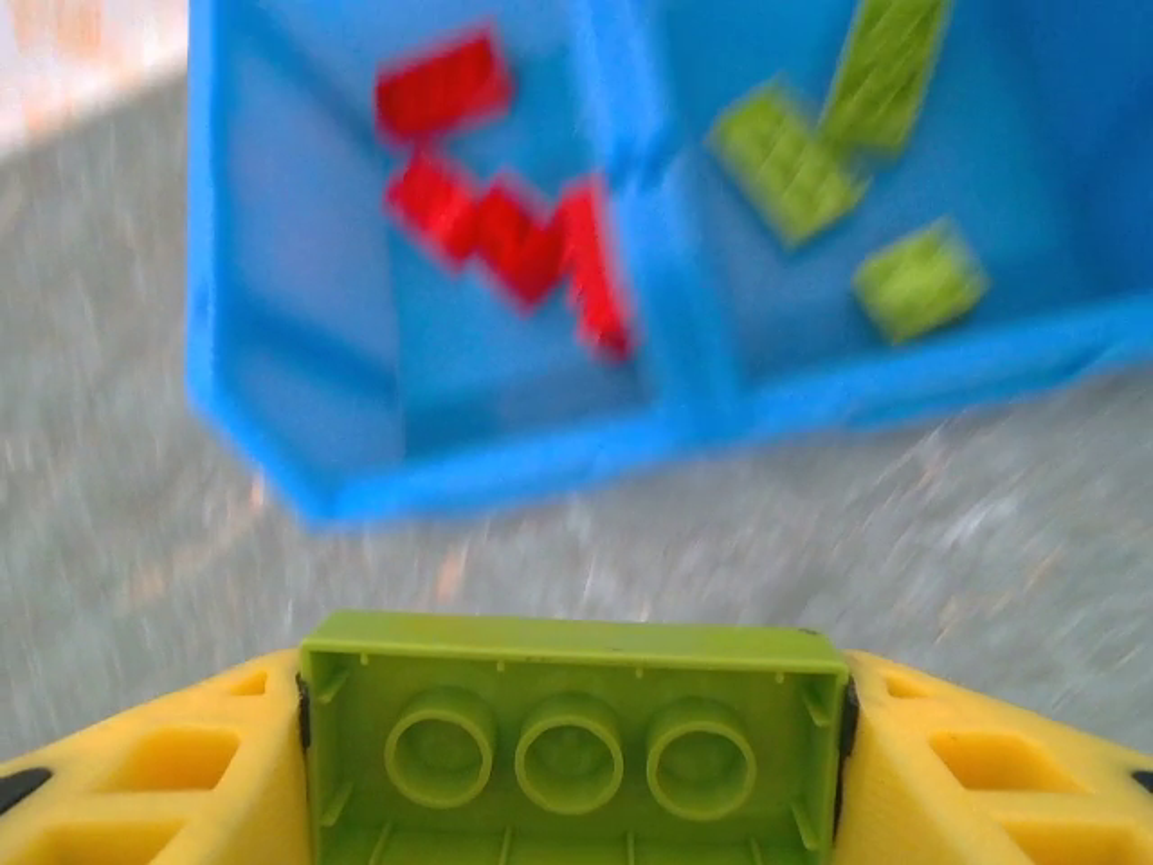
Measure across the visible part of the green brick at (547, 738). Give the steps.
Physical span: about 5.3 cm
Opposite edges: (310, 738), (838, 738)
Apparent span = 838 - 310 = 528 px
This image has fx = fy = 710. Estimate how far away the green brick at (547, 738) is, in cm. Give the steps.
Distance from the camera = focal length * physical span / apparent span = 710 * 5.3 / 528 = 7.1 cm
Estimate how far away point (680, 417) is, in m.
0.219
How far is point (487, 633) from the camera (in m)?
0.079
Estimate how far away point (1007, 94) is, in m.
0.274
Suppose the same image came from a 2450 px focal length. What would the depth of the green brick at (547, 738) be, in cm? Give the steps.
Distance from the camera = focal length * physical span / apparent span = 2450 * 5.3 / 528 = 24.6 cm
